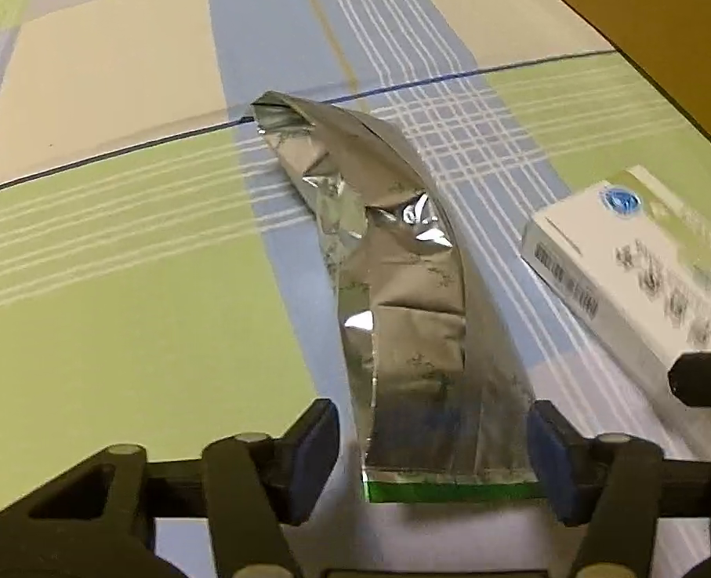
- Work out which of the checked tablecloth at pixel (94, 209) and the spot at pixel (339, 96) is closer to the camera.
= checked tablecloth at pixel (94, 209)
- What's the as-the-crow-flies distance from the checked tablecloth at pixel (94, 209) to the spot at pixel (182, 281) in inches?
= 2.6
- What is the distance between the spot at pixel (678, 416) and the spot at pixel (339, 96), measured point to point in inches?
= 9.0
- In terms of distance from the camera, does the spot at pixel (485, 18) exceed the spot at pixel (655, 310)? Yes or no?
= yes
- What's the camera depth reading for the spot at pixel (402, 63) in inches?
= 12.6
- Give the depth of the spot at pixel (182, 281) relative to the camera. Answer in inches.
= 9.5
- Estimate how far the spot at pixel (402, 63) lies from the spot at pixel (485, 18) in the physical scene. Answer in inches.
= 3.2
